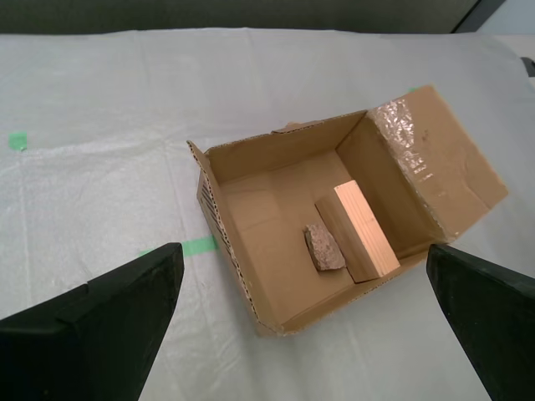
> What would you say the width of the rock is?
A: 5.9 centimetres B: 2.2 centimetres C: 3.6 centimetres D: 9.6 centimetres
C
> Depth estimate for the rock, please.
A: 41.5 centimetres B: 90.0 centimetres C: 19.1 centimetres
A
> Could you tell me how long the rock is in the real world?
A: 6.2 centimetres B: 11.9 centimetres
A
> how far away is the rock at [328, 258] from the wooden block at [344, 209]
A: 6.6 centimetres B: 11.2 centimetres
A
